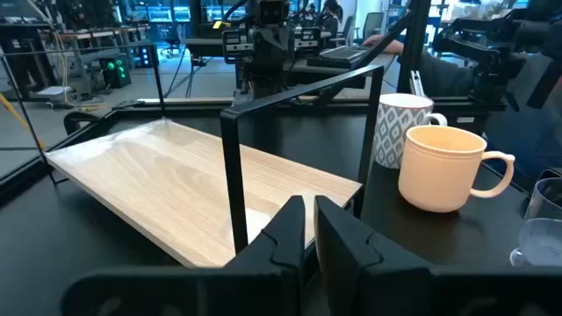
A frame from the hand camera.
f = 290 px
Query: Determine whether the mug @ x=445, y=154 is wider than 30 cm. Answer yes or no.
Result: No.
Query: Depth of the handle @ x=507, y=158 from the viewer?
Result: 31.9 cm.
Query: Give me the depth of the mug @ x=445, y=154.
Result: 30.9 cm.
